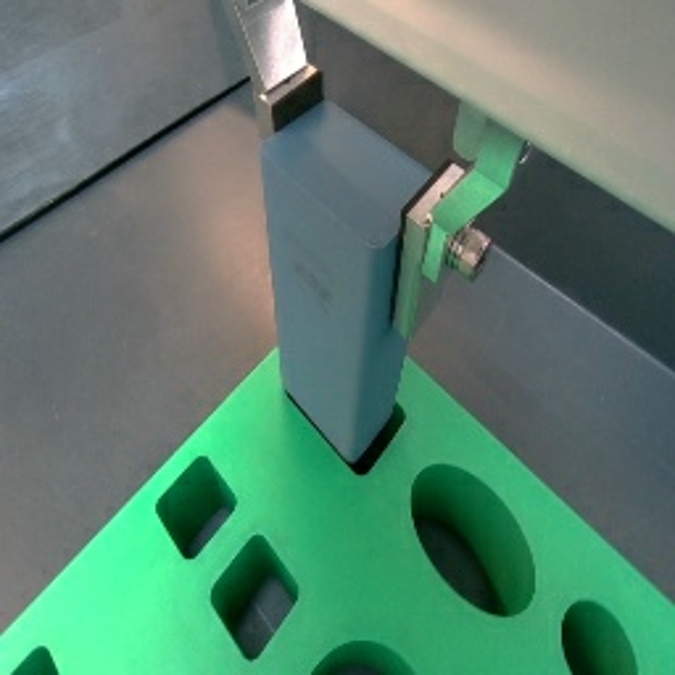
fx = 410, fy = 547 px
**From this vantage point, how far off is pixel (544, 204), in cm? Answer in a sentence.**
Pixel (544, 204) sits 28.1 cm from the camera.

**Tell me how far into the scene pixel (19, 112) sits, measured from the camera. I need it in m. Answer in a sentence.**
The range from the camera to pixel (19, 112) is 0.323 m.

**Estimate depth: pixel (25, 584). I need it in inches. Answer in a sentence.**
In camera coordinates, pixel (25, 584) has a depth of 8.1 in.

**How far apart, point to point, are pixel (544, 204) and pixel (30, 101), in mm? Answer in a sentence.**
A straight line from pixel (544, 204) to pixel (30, 101) would be 397 mm long.

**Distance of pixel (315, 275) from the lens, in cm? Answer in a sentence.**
Pixel (315, 275) is at a depth of 12.9 cm.

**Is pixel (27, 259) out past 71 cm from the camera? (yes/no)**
no

